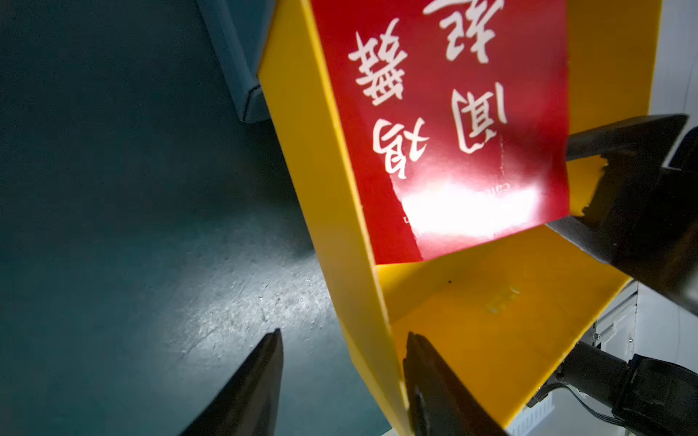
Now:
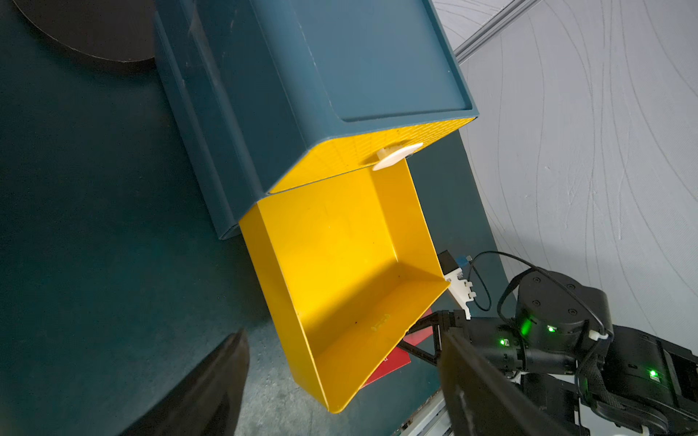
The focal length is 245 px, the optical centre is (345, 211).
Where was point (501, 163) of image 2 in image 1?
out of view
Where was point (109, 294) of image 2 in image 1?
[70, 189]
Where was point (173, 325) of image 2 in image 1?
[178, 244]
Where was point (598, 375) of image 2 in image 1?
moved
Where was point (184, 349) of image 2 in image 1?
[196, 277]
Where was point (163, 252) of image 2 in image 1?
[147, 130]
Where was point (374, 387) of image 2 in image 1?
hidden
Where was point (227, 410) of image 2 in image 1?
on the gripper
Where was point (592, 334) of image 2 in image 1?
moved
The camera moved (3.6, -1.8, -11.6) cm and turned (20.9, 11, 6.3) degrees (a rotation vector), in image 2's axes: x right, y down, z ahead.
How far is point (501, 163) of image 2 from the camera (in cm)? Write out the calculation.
Match in image 1: out of view, so can't triangulate
Depth by eye: about 68.7 cm
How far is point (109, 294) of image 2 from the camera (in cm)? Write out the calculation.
Match in image 1: (70, 189)
Lens distortion: small
Corrected for the turn = (70, 189) rotated by (-20.9, -11, -6.3) degrees = (-91, 335)
Shift in x = -91 - 109 = -200 px
Pixels from centre = -91 - 345 = -436 px
Depth = (focal length * move right - pixels from centre * move ahead) / shift = (245 * 3.6 - (-436) * (-11.6)) / (-200) = (882 - 5057.6) / (-200) = -4175.6 / (-200) = 20.9 cm
